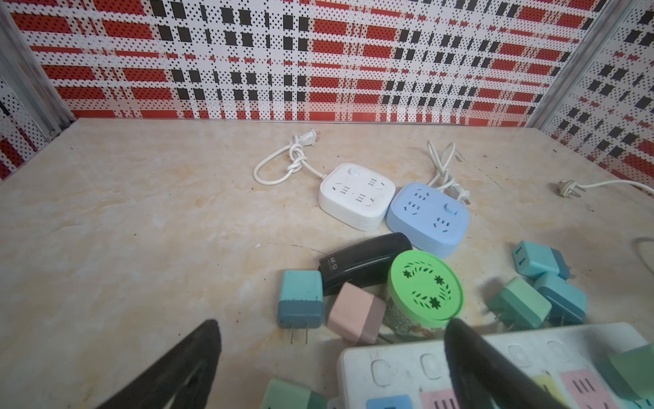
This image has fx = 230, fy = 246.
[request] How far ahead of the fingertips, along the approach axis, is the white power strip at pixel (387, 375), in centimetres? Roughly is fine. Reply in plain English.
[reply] Projected onto the approach axis, the distance from the fingertips to the white power strip at pixel (387, 375) comes to 4 centimetres.
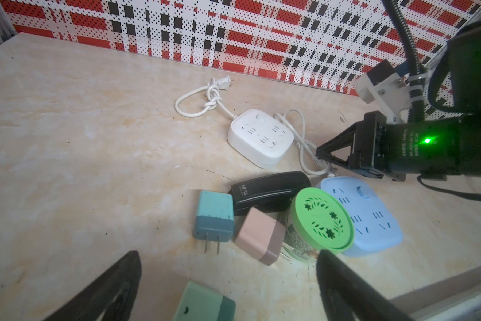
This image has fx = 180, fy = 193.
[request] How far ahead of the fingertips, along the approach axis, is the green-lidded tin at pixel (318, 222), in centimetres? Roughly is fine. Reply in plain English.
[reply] Projected onto the approach axis, the distance from the fingertips to the green-lidded tin at pixel (318, 222) comes to 8 centimetres.
